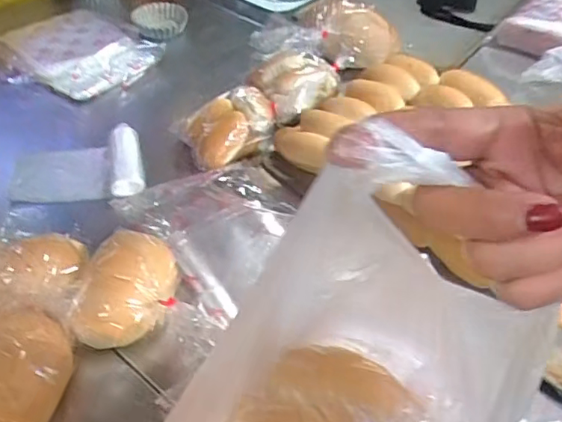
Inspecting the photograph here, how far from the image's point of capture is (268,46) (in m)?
0.81

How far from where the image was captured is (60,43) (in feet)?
2.95

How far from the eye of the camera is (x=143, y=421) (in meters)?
0.49

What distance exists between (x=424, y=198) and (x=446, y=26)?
35.24 inches

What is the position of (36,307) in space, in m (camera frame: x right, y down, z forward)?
(-0.218, 0.086, 0.490)

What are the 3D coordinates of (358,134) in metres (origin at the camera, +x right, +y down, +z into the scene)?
(0.028, -0.028, 0.200)

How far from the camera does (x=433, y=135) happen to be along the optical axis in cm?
20.8

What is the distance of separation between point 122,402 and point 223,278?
0.16 m

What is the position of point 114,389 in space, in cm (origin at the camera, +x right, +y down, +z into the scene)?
(-15.4, 16.5, 51.1)

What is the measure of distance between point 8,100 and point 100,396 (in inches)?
20.33

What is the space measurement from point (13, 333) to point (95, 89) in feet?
1.54

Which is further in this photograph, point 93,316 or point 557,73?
point 557,73

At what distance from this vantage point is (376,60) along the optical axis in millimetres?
855

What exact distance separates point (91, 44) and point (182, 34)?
0.506ft

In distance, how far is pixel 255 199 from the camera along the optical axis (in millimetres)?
654

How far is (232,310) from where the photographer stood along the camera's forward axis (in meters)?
0.57

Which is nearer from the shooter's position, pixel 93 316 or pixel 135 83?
pixel 93 316

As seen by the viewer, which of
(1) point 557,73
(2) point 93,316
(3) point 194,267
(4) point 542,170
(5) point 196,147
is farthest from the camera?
(1) point 557,73

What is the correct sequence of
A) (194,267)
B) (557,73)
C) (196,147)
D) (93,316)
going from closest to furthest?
(93,316)
(194,267)
(196,147)
(557,73)

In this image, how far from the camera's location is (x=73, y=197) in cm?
69.7

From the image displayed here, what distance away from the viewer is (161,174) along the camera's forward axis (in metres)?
0.73

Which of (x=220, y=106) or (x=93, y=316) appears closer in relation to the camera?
(x=93, y=316)

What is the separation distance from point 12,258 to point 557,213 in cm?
49.1
